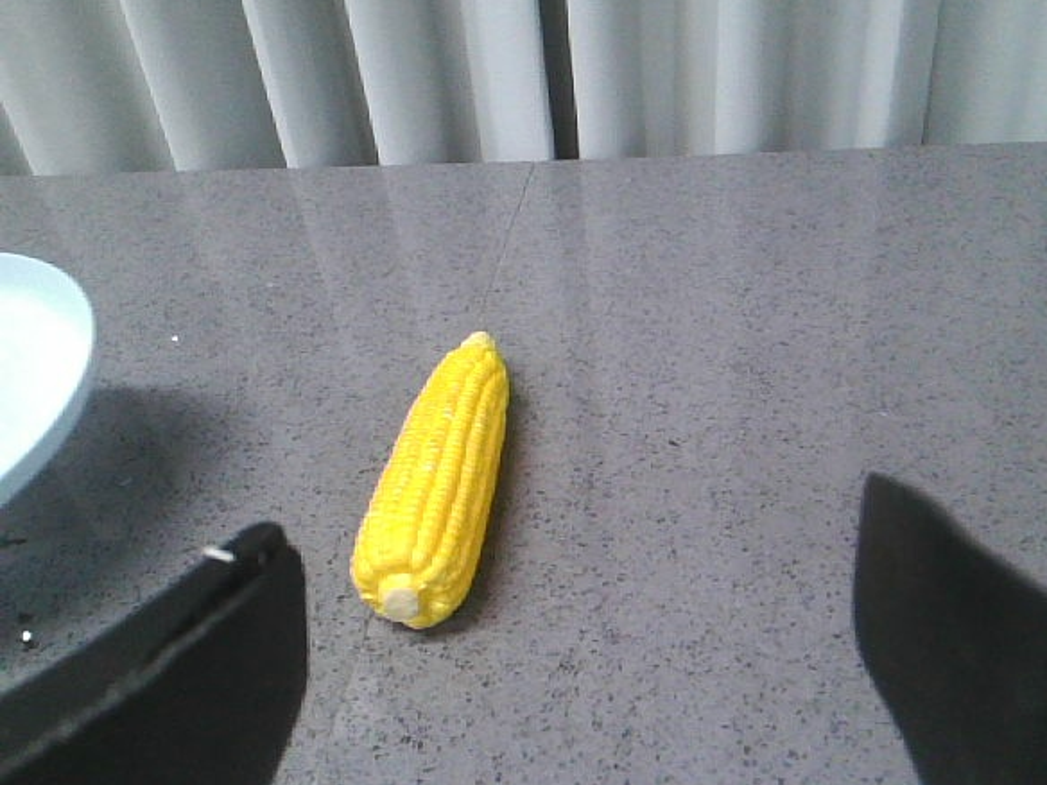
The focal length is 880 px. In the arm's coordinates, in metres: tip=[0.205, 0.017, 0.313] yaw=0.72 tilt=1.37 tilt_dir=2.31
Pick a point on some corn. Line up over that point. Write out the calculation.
Corn: at (436, 477)
Where the gripper would land: below the image
Offset right in the image ≈ -0.075 m
Offset up in the image ≈ 0.195 m
Image right, in the arm's axes = (cos(yaw), sin(yaw)) = (cos(0.72), sin(0.72)) = (0.752, 0.659)
Image up, in the arm's axes = (-sin(yaw), cos(yaw)) = (-0.659, 0.752)
Move = offset right × image right + offset up × image up = -0.075 × (0.752, 0.659) + 0.195 × (-0.659, 0.752) = (-0.185, 0.097) m
Target = tip + move = (0.205, 0.017) + (-0.185, 0.097) = (0.020, 0.114) m
Distance to move = √((-0.185)² + 0.097²) = 0.209 m
Lined up already (within 0.02 m)? 0.209 ≥ 0.02, so no
